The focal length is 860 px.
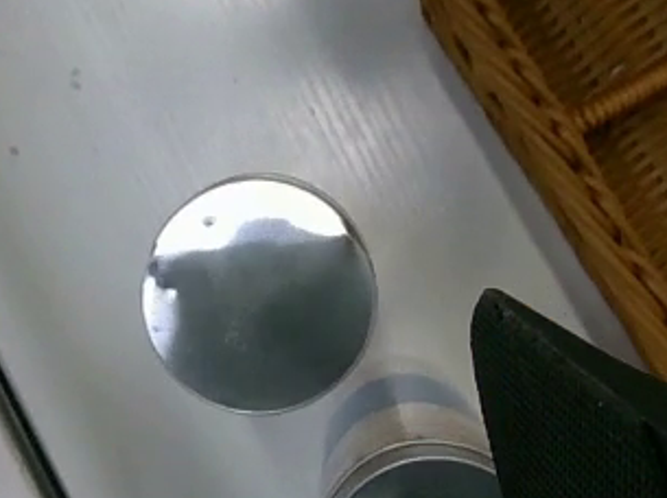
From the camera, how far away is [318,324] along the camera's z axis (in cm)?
20.5

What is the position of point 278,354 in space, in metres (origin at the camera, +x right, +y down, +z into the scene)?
(-0.013, 0.025, 0.205)

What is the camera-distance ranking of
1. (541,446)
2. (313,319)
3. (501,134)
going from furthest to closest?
(501,134), (313,319), (541,446)

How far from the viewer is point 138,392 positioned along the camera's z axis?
0.356 meters

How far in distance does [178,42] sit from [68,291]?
115mm

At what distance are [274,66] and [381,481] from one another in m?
0.198

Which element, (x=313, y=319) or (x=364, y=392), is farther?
(x=364, y=392)

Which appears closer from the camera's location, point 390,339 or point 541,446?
point 541,446

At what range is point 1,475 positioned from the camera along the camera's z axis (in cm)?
35.4

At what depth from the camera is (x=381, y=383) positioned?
0.353 m

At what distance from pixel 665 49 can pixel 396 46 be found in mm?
105

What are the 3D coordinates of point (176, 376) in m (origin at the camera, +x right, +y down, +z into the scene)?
(-0.038, 0.031, 0.207)

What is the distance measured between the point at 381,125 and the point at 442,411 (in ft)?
0.450

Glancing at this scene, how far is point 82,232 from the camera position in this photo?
35.5 cm

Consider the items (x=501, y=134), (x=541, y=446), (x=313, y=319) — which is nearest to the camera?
(x=541, y=446)

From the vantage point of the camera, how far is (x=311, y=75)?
0.353m

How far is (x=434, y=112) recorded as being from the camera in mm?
353

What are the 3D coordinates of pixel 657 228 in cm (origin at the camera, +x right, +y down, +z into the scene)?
(12.5, -0.9, 34.5)

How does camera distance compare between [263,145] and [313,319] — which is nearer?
[313,319]

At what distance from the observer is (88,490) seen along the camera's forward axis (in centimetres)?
35.7

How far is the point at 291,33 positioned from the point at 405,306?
4.79 inches

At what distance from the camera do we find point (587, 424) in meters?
0.101

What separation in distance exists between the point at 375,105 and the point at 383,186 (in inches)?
1.32
